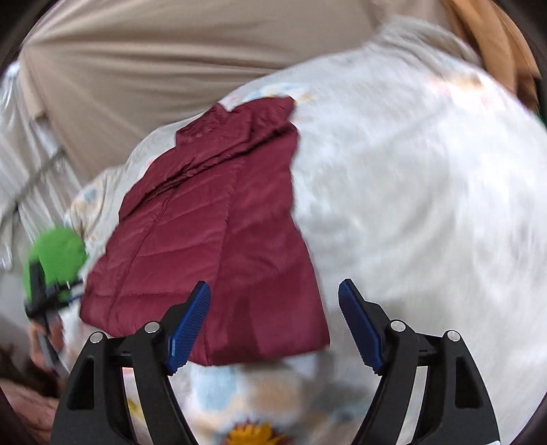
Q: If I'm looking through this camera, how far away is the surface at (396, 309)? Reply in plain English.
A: I'd say 0.119 m.
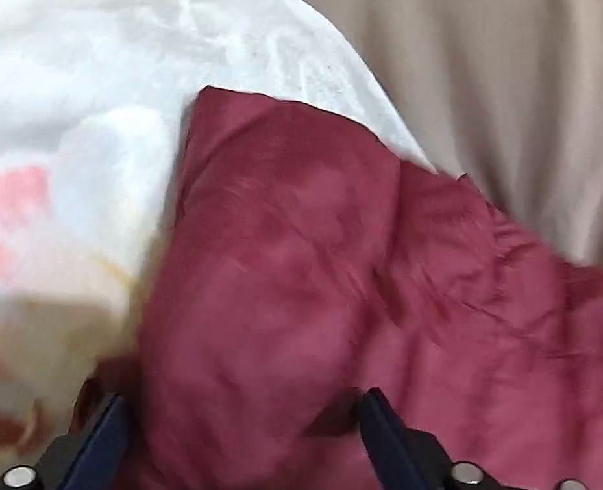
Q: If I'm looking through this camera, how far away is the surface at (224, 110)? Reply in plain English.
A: I'd say 0.154 m.
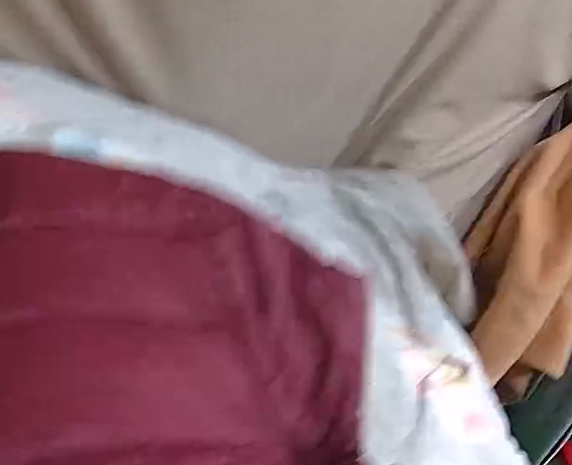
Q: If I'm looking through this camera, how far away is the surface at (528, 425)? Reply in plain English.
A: I'd say 0.942 m.
